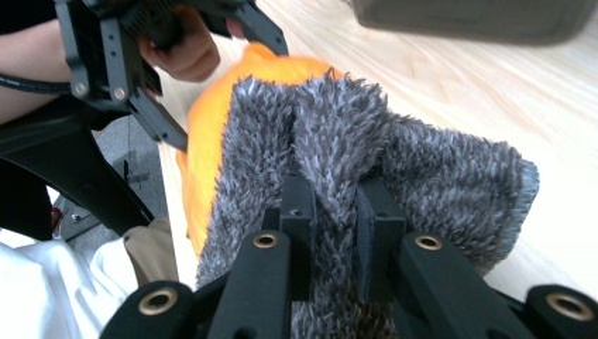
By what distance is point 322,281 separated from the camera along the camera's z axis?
8.0cm

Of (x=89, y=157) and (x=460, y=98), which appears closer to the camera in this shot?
(x=460, y=98)

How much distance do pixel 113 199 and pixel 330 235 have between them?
0.493 meters

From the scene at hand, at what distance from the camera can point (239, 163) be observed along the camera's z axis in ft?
0.297

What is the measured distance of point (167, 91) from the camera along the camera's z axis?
372 mm

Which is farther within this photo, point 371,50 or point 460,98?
point 371,50

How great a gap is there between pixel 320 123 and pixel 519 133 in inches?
7.29

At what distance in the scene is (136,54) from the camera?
179 mm

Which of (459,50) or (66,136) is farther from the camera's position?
(66,136)

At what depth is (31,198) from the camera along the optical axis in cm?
110.7

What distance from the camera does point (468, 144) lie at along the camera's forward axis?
0.085 meters

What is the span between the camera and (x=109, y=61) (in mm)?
166

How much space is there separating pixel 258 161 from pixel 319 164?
0.75 inches

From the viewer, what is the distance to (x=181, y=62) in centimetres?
22.4

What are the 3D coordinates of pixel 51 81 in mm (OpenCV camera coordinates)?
(-237, -84, 291)

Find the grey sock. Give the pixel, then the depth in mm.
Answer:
(425,175), 87 mm

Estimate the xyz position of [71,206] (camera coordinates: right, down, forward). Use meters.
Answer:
(-1.025, 0.169, 1.370)

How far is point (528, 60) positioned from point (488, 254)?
0.725 ft
